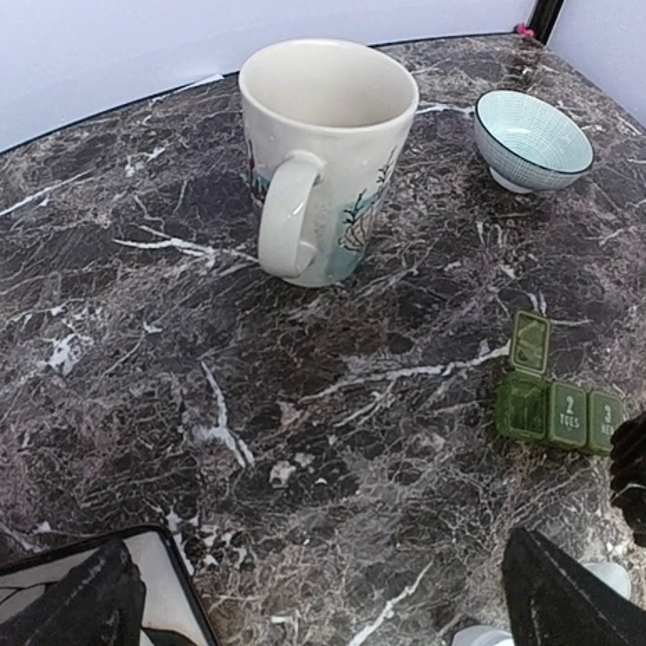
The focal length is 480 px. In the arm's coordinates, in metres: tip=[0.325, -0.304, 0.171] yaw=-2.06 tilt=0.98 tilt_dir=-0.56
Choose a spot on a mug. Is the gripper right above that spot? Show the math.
Mug: at (330, 106)
Where the gripper would land: (294, 577)
Offset right in the image ≈ 0.014 m
Offset up in the image ≈ 0.246 m
Image right, in the arm's axes = (cos(yaw), sin(yaw)) = (cos(-2.06), sin(-2.06)) = (-0.470, -0.883)
Image up, in the arm's axes = (-sin(yaw), cos(yaw)) = (0.883, -0.470)
Move = offset right × image right + offset up × image up = 0.014 × (-0.470, -0.883) + 0.246 × (0.883, -0.470) = (0.211, -0.128) m
Target = tip + move = (0.325, -0.304) + (0.211, -0.128) = (0.536, -0.432) m
Length of the move = √(0.211² + (-0.128)²) = 0.247 m
Lined up (within 0.02 m)? 0.247 ≥ 0.02, so no
